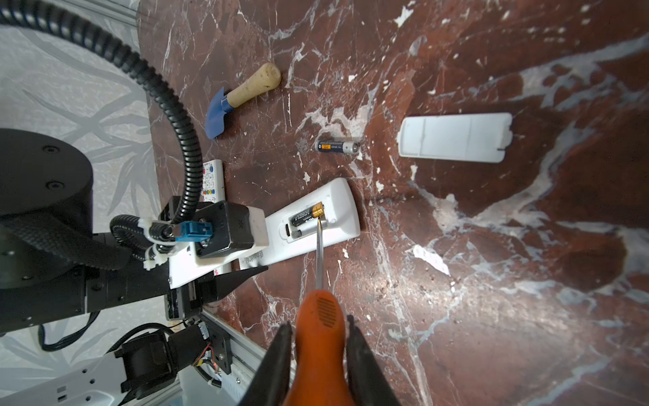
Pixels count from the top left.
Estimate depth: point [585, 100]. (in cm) 10.7 cm
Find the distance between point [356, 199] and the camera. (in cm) 20.0 cm
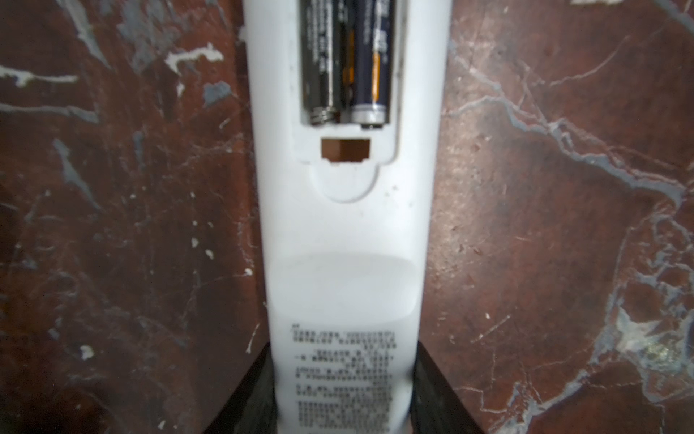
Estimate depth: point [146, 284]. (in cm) 8.9 cm
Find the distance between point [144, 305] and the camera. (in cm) 9.1 cm
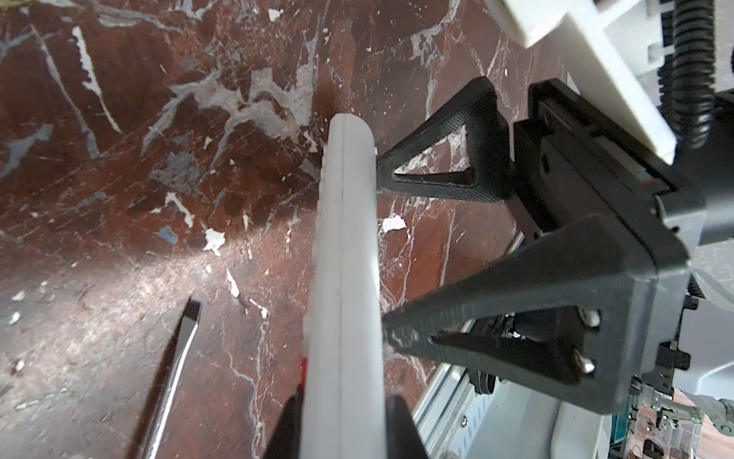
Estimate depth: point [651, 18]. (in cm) 13.5 cm
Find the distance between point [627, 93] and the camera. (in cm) 13.6 cm
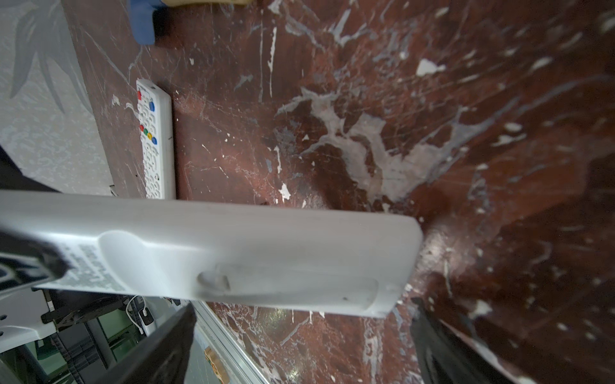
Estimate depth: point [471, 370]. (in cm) 6.0 cm
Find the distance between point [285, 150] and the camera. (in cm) 13.2 cm
